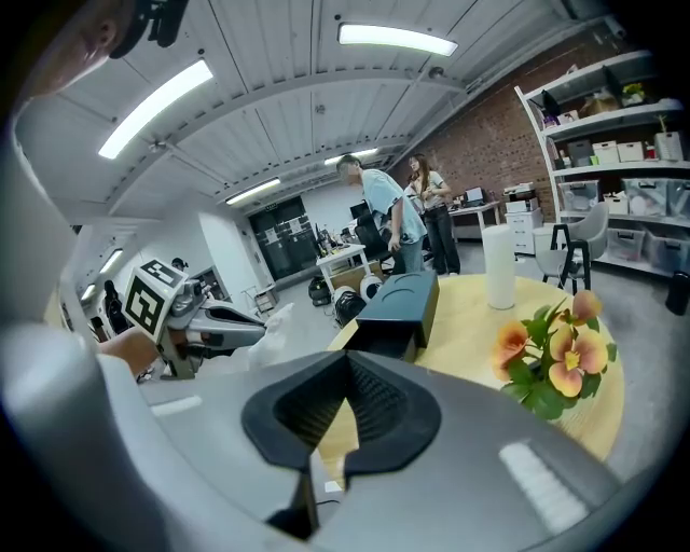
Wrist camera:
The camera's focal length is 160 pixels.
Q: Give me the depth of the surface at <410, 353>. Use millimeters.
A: 253 millimeters
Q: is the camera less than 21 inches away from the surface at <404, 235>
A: no
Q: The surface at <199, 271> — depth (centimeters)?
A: 230.5 centimeters
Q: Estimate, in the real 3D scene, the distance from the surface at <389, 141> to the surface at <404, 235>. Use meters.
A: 3.638 meters
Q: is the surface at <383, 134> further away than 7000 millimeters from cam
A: no
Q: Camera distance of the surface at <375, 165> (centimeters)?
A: 440.1 centimeters
